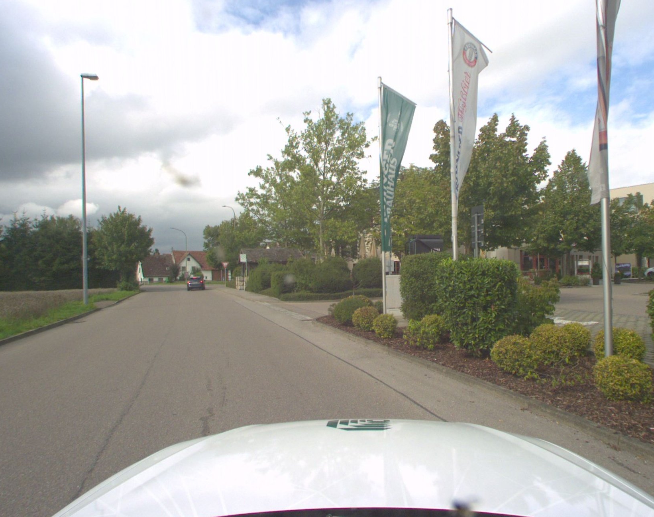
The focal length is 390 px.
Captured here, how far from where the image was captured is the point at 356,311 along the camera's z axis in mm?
9345

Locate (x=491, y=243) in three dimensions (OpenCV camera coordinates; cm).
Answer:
(623, -56, 1418)

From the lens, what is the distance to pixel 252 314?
1602 centimetres

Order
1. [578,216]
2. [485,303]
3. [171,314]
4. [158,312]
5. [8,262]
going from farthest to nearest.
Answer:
[8,262], [578,216], [158,312], [171,314], [485,303]

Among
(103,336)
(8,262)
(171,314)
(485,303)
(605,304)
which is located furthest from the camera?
(8,262)

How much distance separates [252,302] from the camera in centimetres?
2281

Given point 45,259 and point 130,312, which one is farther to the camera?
point 45,259

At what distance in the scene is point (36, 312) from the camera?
15.6 metres

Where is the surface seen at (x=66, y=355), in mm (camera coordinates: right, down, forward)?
(-5554, 2063, 8660)

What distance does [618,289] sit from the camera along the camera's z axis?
20844 mm

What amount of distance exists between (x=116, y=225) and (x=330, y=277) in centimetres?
3391

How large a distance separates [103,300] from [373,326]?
83.8 ft

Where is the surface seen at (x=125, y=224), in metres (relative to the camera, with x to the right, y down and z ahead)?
(-21.58, -3.53, 43.64)

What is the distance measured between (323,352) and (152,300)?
25.6 metres

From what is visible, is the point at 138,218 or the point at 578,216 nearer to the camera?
the point at 578,216

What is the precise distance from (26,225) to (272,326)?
4603 cm

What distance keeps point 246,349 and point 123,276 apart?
141ft

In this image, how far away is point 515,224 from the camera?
13.3 metres

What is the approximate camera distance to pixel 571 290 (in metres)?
21.5

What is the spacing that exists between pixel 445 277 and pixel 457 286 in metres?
0.25

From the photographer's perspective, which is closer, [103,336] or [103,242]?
[103,336]

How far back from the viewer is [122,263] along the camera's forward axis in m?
45.8

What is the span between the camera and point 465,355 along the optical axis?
6.09 meters
